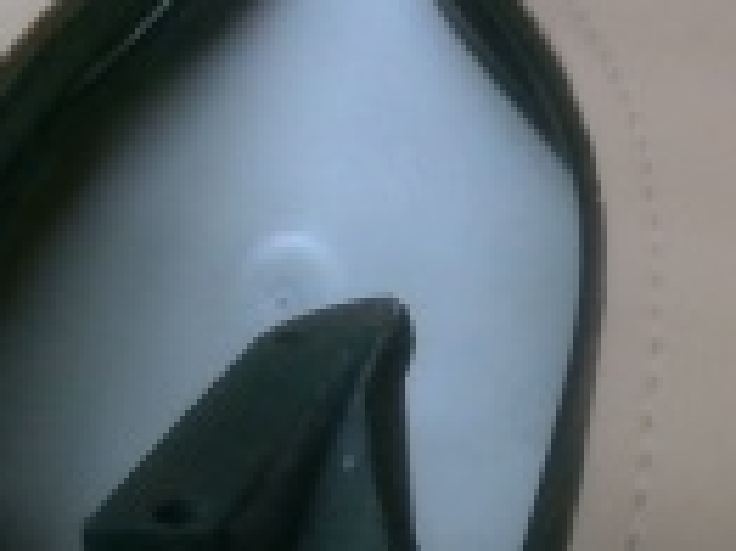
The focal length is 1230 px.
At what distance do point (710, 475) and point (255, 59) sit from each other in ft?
0.245

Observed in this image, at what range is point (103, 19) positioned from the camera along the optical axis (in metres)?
0.130

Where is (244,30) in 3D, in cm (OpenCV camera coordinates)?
(-1.3, -2.7, 14.1)

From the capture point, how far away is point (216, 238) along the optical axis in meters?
0.141

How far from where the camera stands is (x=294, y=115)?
0.140 metres

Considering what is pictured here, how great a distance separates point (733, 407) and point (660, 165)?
0.90 inches

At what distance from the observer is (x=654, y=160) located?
4.01 inches

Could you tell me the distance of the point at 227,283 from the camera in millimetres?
141

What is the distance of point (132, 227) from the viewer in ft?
0.472

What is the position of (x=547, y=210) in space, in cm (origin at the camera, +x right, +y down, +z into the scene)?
(1.9, -0.7, 12.9)

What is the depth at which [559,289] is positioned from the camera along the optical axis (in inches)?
5.03

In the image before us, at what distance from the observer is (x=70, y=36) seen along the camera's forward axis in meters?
0.128

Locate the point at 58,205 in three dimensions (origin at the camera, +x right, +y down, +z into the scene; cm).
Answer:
(-3.2, -0.8, 14.6)

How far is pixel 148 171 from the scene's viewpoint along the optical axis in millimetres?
144
